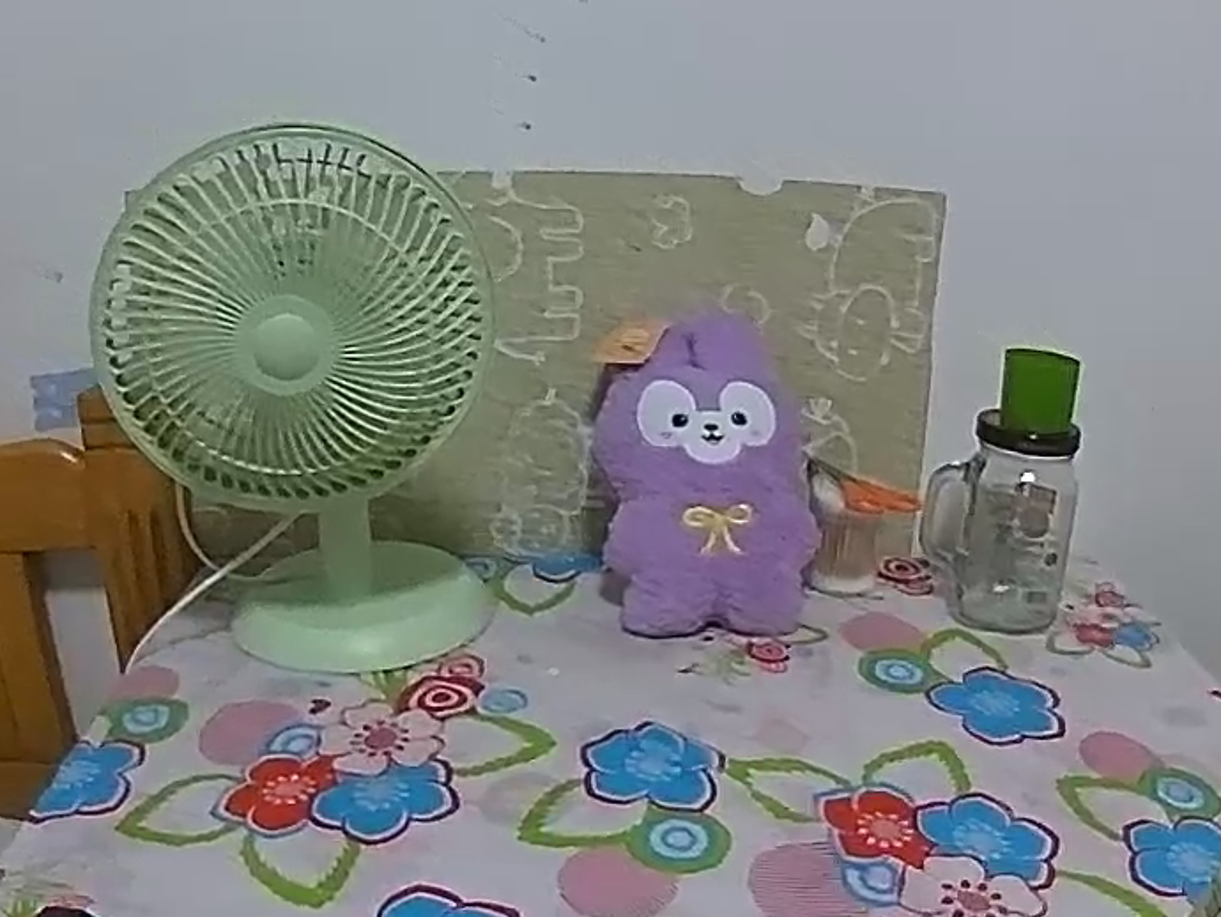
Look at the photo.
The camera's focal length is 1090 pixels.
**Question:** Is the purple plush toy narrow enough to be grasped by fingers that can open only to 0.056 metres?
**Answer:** No.

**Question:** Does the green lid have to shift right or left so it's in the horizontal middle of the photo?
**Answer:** Left.

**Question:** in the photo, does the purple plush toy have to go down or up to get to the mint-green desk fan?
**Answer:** Up.

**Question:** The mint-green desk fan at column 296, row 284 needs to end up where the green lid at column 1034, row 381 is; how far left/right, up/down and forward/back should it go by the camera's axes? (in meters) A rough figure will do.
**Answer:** 0.44 metres right / 0.02 metres down / 0.13 metres forward.

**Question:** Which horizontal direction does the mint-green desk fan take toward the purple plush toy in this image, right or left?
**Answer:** Right.

